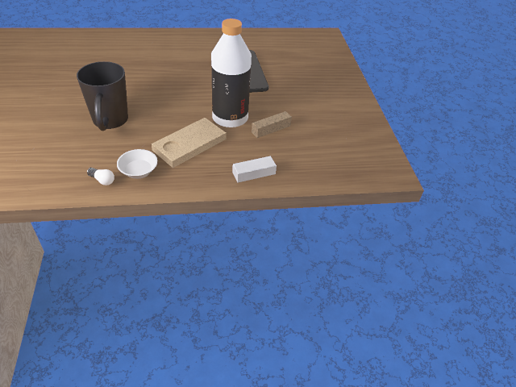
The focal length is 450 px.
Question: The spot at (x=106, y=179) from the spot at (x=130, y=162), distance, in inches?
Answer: 2.3

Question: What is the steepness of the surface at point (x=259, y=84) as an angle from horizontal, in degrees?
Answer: 1

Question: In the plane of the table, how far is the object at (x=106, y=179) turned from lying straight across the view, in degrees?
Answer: 23

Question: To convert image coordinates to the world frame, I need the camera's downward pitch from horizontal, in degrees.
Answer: 46

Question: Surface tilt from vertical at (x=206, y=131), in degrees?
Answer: 90

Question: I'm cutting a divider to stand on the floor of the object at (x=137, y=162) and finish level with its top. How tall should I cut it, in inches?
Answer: 0.5

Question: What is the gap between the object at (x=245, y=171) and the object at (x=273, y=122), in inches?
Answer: 2.7

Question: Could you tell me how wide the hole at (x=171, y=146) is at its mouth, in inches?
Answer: 1.1

